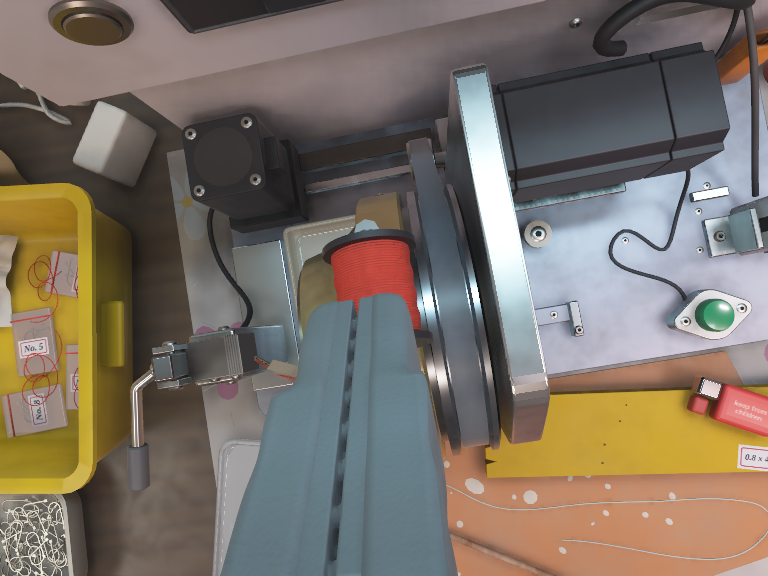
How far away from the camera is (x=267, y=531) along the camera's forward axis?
6.9cm

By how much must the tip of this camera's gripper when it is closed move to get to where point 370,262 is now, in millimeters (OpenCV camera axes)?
(0, -11, 8)

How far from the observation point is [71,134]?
0.39 metres

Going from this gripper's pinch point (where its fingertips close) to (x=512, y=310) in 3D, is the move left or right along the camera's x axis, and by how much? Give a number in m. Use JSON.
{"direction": "right", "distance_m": 0.042}

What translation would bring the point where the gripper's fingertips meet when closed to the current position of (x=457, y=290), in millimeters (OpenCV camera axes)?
(29, -2, 35)

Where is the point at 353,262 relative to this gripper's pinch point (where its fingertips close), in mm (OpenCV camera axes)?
(-4, -11, 10)

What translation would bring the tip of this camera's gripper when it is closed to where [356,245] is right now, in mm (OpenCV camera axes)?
(-4, -15, 10)

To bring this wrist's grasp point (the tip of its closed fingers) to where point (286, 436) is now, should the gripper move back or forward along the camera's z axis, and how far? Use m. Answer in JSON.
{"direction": "back", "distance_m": 0.061}

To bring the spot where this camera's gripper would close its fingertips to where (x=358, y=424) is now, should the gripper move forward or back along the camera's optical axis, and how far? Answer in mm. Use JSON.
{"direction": "back", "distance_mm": 61}

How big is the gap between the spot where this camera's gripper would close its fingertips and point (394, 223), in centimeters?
5.5

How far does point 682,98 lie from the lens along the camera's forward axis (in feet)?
0.83

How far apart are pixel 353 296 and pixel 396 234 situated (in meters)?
0.02

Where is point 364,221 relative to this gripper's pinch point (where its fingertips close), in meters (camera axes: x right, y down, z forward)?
(-0.002, -0.024, 0.024)

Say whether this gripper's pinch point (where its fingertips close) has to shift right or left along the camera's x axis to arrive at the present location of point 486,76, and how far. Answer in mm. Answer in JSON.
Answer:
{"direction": "right", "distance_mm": 36}

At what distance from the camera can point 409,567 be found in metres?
0.06

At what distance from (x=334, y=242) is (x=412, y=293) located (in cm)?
2.7

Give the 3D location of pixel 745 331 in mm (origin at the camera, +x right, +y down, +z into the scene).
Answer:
(223, 27, 335)

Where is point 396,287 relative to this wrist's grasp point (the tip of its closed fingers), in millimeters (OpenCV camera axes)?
(8, -3, 8)

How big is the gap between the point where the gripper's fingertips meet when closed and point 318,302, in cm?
6.1

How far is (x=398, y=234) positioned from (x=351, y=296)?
0.074 ft
